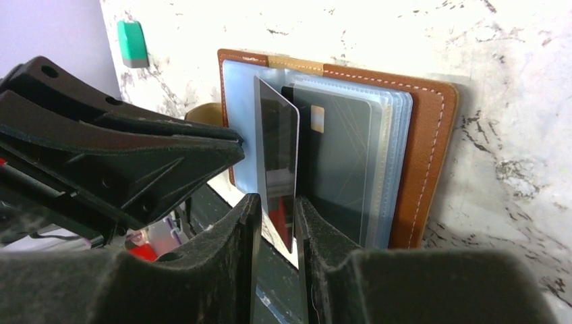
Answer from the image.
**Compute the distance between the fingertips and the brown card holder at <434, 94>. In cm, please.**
8.8

